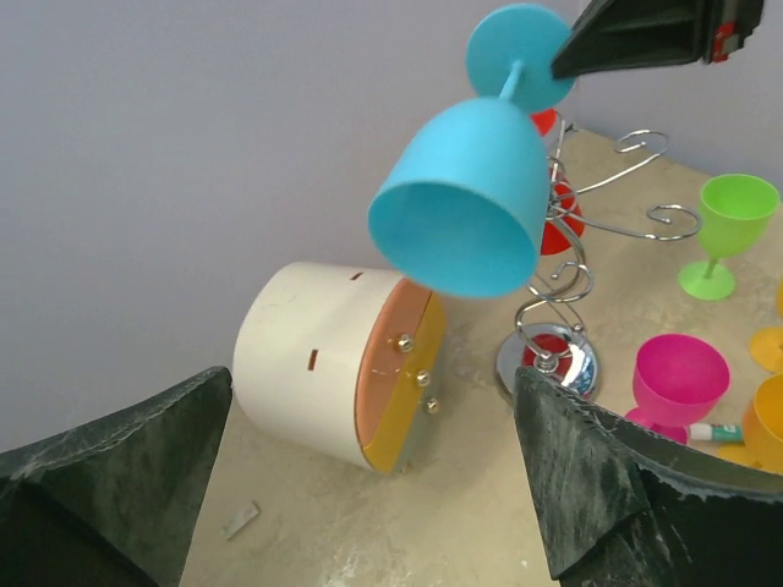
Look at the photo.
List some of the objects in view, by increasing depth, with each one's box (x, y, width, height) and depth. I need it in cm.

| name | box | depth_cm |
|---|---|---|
| pink plastic goblet | [626, 334, 104, 110] | 51.8 |
| green plastic goblet | [678, 174, 103, 127] | 63.5 |
| metal wire cup holder | [495, 114, 207, 287] | 67.3 |

